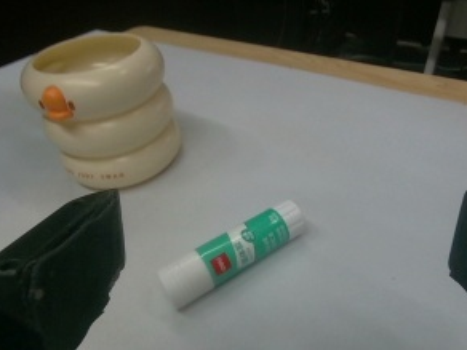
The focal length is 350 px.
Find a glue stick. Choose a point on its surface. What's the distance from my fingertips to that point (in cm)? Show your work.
Where the fingertips would meet: pixel (278, 205), depth ≈ 11.2 cm
Glue stick: pixel (215, 262), depth ≈ 19.9 cm
Forward = object depth − fingertip depth = 19.9 − 11.2 = 8.7 cm
Right of the fingertips ≈ -2.9 cm
Down from the fingertips ≈ 3.8 cm
Total distance = √(forward² + right² + down²) = √(8.7² + (-2.9)² + 3.8²) = 9.9 cm
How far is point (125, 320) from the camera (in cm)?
20.0
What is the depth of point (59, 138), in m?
0.250
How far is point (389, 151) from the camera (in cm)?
29.9
